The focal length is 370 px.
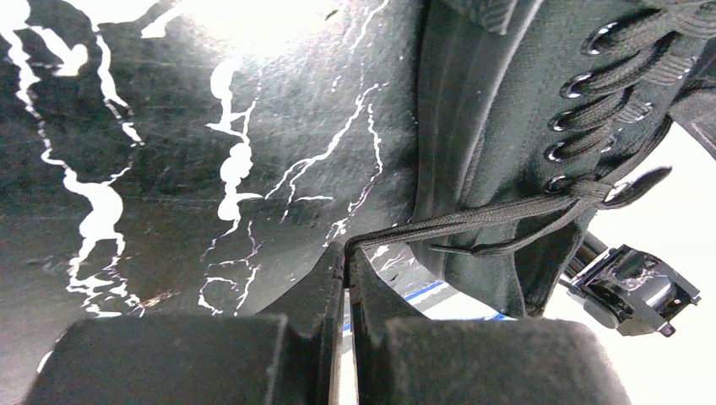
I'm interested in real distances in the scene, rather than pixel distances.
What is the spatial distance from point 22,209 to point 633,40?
145 millimetres

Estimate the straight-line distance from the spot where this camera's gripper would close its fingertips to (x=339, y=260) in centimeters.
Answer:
2.7

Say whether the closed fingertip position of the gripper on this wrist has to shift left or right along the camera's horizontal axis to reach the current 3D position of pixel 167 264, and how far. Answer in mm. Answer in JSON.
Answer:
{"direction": "left", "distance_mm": 54}

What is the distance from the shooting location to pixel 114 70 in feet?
0.220

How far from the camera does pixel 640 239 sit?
2.059 ft

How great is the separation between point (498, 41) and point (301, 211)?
0.081 meters

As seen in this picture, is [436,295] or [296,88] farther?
[436,295]

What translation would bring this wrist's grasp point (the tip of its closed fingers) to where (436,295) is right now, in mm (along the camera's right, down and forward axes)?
(88, 72, 216)

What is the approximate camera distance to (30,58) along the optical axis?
0.059 meters

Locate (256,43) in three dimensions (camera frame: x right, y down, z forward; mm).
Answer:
(-21, -36, 79)

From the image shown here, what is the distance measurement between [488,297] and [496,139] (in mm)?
111

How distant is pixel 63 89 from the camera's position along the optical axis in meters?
0.064

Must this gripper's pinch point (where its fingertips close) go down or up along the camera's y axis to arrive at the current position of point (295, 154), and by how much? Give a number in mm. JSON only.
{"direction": "up", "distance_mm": 33}

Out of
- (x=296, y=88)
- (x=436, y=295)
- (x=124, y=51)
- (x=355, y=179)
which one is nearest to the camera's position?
(x=124, y=51)

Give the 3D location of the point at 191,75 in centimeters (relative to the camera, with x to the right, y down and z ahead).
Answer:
(-3.4, -2.7, 7.6)

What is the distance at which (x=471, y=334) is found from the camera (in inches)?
1.26

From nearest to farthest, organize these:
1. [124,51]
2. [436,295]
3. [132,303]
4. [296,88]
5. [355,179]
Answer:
[124,51] < [296,88] < [132,303] < [355,179] < [436,295]

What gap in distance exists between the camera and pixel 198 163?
0.092m

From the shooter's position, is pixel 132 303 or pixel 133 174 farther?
pixel 132 303

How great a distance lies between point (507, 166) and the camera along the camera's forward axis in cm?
12.7

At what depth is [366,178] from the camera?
14.3 cm

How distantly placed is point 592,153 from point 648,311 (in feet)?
1.124

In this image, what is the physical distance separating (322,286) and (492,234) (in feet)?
0.320

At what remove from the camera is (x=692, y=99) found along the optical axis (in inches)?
6.02

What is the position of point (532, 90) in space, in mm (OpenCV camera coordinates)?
(50, -32, 101)

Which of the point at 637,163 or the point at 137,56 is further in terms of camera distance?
the point at 637,163

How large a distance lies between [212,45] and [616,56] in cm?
10.4
